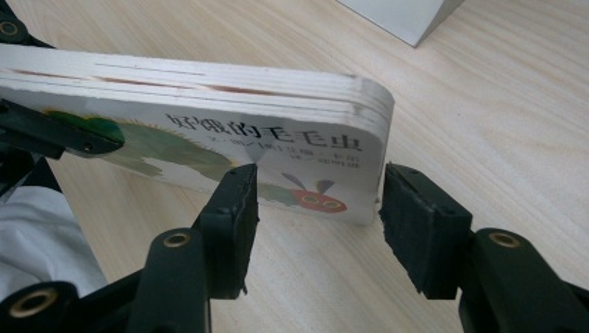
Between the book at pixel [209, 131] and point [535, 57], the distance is 0.20 m.
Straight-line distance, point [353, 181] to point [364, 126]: 0.03 m.
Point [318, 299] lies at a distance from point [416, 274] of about 0.10 m.
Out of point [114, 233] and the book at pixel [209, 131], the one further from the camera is point [114, 233].
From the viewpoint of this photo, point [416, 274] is 0.08 m away.
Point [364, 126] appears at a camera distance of 0.07 m.
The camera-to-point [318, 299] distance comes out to 0.17 m.
